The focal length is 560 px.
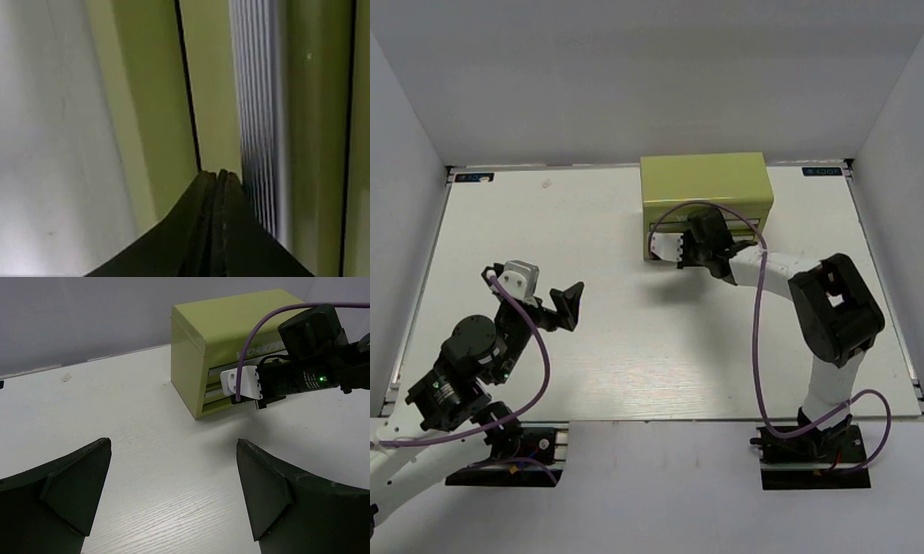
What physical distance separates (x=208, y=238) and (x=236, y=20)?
0.04 meters

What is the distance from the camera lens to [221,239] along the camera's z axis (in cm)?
9.7

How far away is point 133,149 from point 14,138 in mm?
35

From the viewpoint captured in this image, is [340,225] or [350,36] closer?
[350,36]

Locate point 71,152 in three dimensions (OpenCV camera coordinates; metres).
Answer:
(-0.036, 0.004, 0.183)

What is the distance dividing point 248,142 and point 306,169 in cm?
1.6

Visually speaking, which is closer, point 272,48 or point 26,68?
point 272,48

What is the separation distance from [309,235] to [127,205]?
0.305ft

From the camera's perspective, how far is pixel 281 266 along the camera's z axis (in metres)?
0.09

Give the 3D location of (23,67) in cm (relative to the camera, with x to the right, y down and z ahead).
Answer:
(-4.5, -2.0, 16.1)

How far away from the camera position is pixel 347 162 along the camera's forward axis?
0.12 meters

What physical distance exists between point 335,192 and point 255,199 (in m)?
0.02

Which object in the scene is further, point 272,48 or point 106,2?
point 106,2

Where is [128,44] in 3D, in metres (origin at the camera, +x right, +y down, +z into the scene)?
(-0.015, -0.026, 0.154)

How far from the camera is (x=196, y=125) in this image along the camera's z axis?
17.2 centimetres

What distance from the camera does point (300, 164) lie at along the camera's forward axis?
119 mm

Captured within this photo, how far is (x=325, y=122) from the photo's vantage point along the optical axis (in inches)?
4.36

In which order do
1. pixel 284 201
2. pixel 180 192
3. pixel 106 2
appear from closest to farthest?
pixel 284 201, pixel 106 2, pixel 180 192

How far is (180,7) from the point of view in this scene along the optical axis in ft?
0.49

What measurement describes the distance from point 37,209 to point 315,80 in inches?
4.43

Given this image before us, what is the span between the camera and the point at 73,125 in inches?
7.07

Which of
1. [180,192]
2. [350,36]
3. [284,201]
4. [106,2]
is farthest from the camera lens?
[180,192]

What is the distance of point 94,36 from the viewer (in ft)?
0.53
